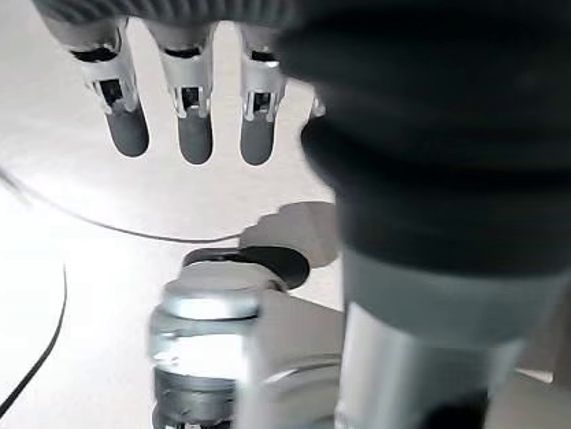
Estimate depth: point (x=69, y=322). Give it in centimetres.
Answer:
59 cm.
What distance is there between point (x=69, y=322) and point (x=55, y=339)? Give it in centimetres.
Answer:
3 cm.
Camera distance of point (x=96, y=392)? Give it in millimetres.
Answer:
599 mm.
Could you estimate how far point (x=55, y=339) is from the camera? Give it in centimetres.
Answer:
59 cm.
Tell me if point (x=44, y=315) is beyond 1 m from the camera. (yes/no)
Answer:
No.
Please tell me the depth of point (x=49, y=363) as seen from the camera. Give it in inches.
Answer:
23 in.
